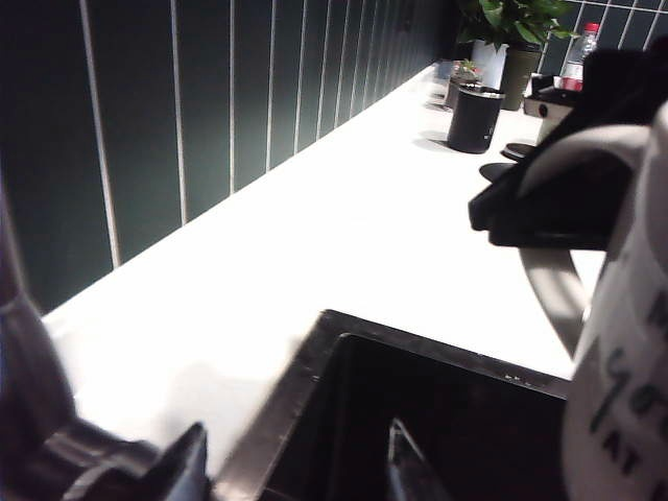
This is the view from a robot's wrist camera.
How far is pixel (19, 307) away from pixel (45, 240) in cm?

About 13.0 cm, straight-line.

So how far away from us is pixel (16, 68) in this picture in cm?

I'd estimate 21.8 cm.

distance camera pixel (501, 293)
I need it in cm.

I'd say 46.9 cm.

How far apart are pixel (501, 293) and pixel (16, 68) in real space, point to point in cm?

~41.6 cm

